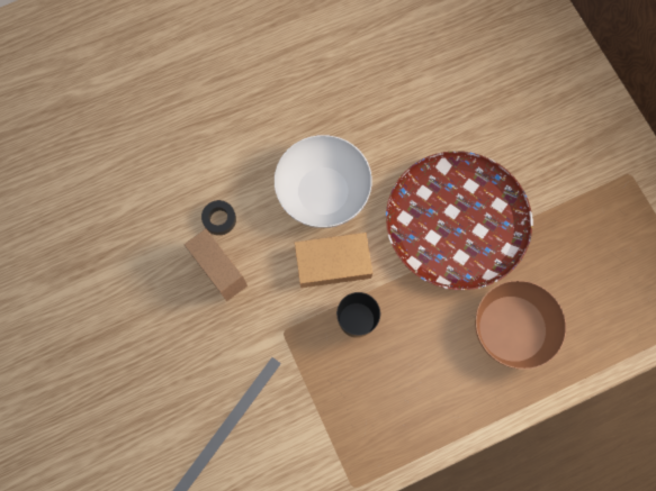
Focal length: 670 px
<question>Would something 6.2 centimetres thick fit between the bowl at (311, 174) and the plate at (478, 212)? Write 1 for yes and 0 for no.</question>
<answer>0</answer>
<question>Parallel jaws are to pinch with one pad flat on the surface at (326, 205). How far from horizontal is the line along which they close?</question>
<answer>90°.</answer>
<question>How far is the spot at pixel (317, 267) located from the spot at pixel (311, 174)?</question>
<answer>17.7 centimetres.</answer>
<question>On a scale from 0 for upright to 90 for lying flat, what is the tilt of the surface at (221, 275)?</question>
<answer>90°.</answer>
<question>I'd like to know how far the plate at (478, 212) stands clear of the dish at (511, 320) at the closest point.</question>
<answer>1.0 centimetres.</answer>
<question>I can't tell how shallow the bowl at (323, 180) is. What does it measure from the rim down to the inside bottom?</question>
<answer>5.0 centimetres.</answer>
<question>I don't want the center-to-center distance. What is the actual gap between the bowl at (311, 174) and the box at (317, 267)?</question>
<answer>1.5 centimetres.</answer>
